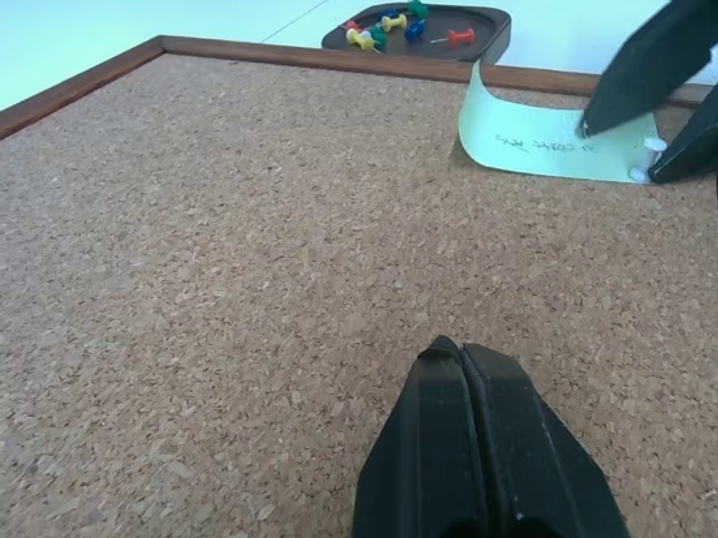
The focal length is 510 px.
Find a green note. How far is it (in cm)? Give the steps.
Pixel: (504, 136)
Opposite edges: (463, 108), (644, 163)
Size in pixels = sqrt((644 - 463)^2 + (163 - 108)^2) = 189 px
Actual size: about 6.5 cm
Depth = focal length * actual size / size in pixels = 510 * 6.5 / 189 = 17.5 cm
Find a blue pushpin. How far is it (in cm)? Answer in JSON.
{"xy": [415, 31], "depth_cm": 26.4}
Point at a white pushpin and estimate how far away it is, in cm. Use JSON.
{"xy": [656, 146], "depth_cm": 16.9}
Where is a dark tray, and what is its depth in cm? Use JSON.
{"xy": [490, 22], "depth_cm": 27.8}
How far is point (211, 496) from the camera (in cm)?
9.2
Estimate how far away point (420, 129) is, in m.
0.187
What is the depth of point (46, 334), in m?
0.122
